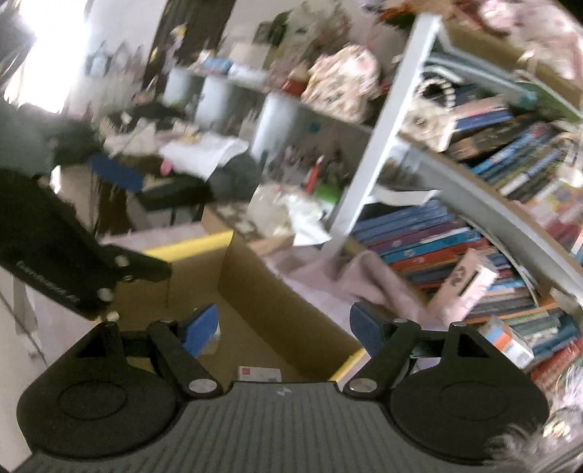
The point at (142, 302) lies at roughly 32 centimetres from the camera.
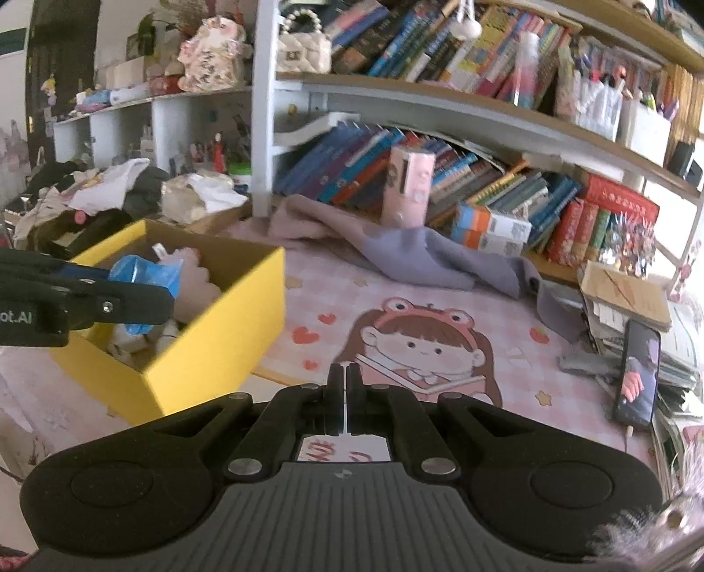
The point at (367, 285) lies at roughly 52 centimetres from the camera.
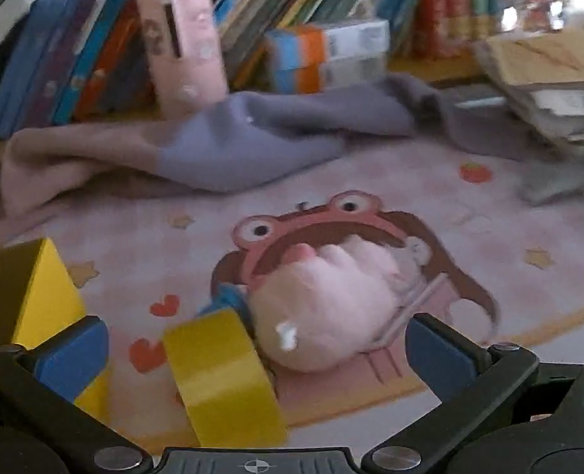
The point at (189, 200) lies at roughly 47 centimetres from the camera.
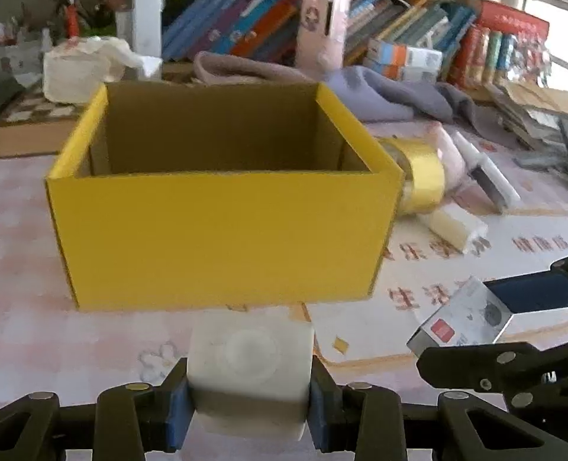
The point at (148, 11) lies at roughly 63 centimetres from the camera.
